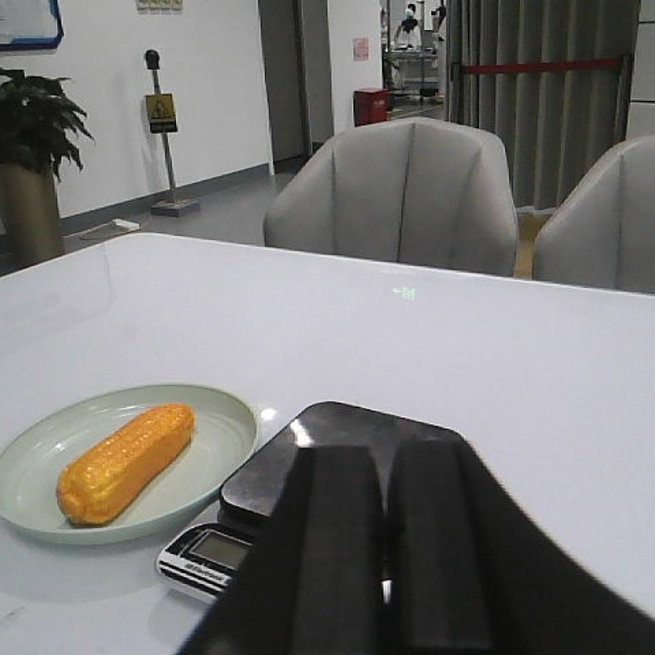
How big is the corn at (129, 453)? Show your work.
Real span ≈ 12.5 cm
Endpoints: (66, 517), (179, 404)
Apparent span = sqrt((179 - 66)^2 + (517 - 404)^2) = 160 px
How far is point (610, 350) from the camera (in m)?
0.711
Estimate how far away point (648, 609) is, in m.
0.396
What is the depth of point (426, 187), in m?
1.263
